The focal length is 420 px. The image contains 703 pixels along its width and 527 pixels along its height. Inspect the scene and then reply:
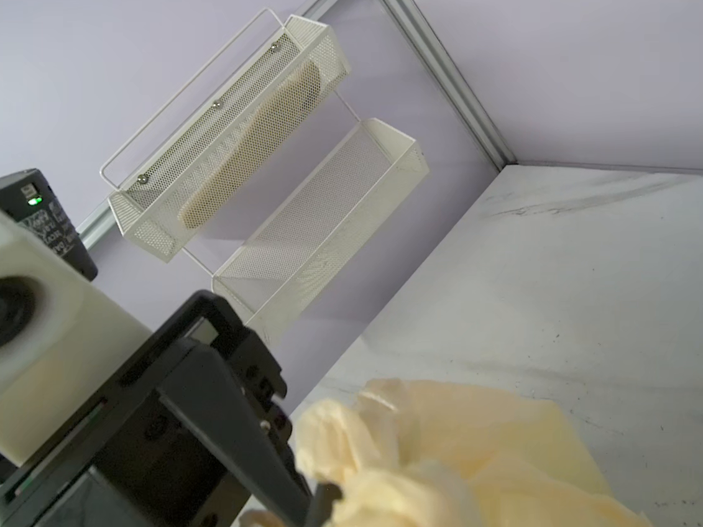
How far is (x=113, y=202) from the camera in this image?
1.674ft

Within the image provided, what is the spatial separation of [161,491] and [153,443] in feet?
0.062

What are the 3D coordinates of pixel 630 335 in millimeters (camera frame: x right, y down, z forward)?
(250, 59, 380)

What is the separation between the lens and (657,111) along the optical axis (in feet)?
1.434

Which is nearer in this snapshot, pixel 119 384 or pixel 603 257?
pixel 119 384

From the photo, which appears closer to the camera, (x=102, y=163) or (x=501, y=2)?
(x=501, y=2)

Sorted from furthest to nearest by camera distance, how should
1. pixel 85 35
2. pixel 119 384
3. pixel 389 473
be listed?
1. pixel 85 35
2. pixel 119 384
3. pixel 389 473

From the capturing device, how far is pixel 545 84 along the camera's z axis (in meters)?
0.537

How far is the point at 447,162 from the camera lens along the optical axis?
0.728m

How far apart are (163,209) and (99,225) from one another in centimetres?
16.5

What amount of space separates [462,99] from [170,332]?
65.5cm

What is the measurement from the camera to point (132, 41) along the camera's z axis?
0.542m

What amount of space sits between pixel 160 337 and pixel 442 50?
0.644 meters

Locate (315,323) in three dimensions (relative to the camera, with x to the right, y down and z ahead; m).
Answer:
(-0.062, 0.093, 0.728)

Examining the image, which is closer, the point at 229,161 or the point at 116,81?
the point at 229,161

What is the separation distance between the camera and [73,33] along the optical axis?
52.0cm

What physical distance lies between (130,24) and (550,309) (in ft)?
2.041

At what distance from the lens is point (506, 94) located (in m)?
0.616

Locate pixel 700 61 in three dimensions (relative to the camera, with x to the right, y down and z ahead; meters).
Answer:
(0.318, -0.172, 0.364)

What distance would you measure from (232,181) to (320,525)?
46.9 centimetres

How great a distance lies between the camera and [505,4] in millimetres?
486

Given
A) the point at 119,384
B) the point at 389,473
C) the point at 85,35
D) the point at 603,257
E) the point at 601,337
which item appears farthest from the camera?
the point at 85,35

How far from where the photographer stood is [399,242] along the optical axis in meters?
0.736
